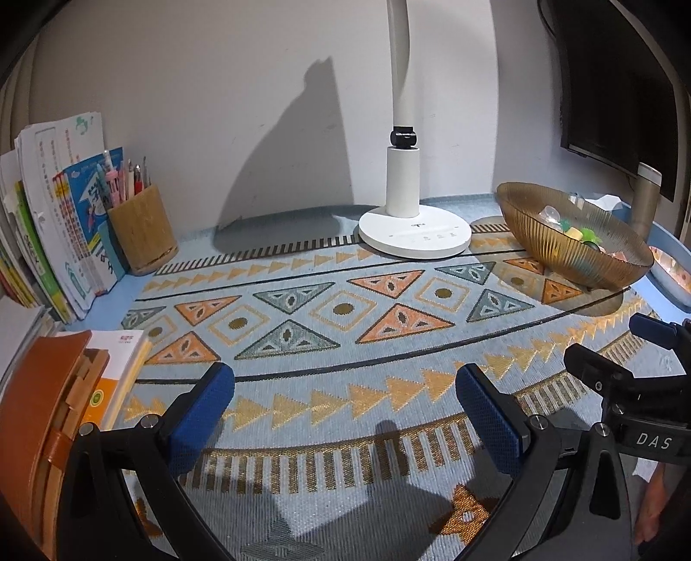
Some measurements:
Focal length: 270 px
From the viewpoint of this photo, pixel (344, 218) is 41.9 cm away.
The camera sees pixel (280, 347) at a depth of 20.8 cm.
In this image, pixel (531, 135) is behind pixel (130, 306) by roughly 9.6 cm.
The actual distance between pixel (344, 218) and pixel (130, 306) is close to 34.8 cm.
The depth of pixel (144, 332) is 22.7 cm.
